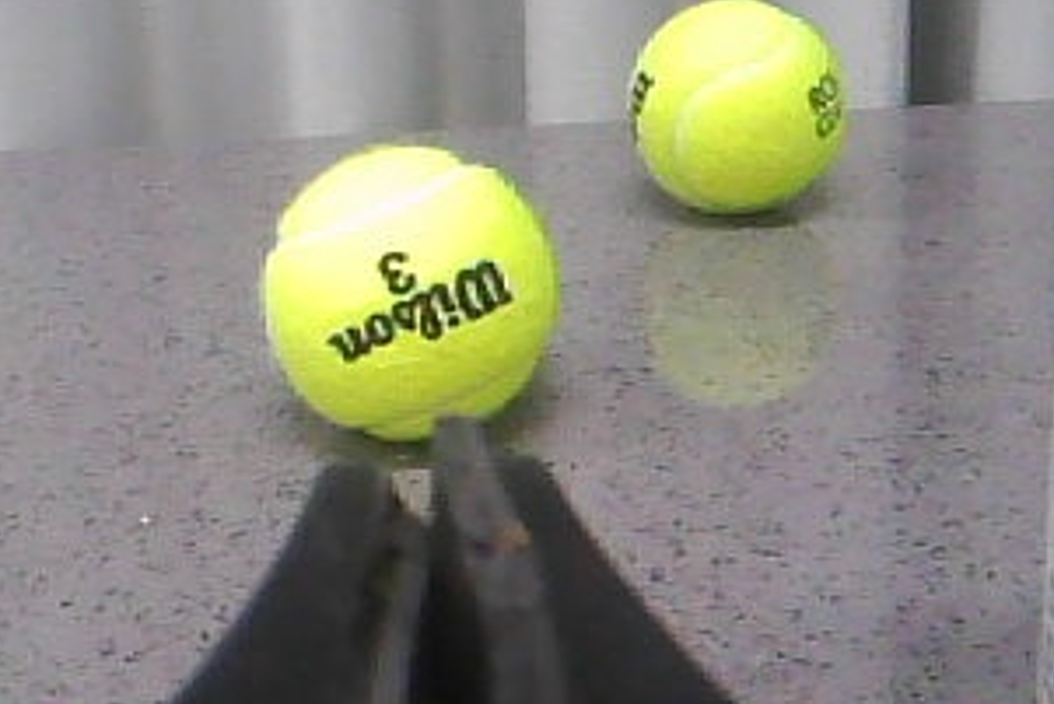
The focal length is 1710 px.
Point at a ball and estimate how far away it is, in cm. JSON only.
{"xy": [407, 292], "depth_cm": 36.8}
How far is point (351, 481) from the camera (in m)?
0.116
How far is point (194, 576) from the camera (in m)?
0.344
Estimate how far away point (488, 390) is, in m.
0.381
